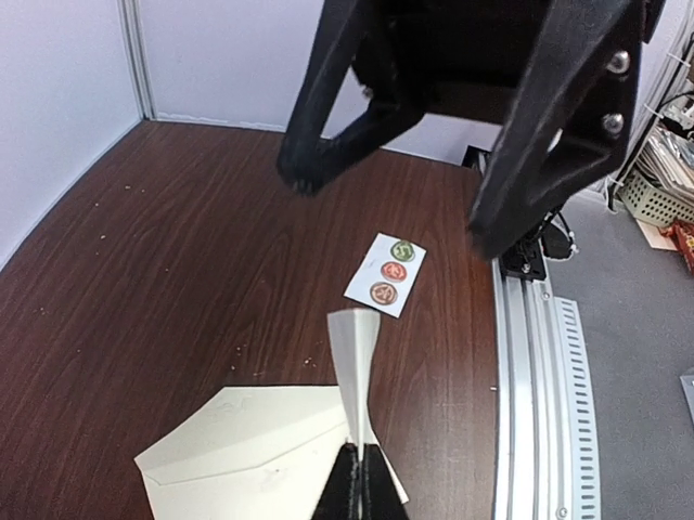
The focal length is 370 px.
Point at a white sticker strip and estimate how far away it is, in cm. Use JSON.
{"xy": [382, 282], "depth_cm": 43.1}
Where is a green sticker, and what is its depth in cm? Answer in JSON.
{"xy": [403, 251], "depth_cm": 46.5}
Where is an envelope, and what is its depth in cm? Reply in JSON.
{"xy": [254, 455], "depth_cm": 29.0}
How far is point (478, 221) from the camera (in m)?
0.069
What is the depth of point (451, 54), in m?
0.116
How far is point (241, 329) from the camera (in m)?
0.372
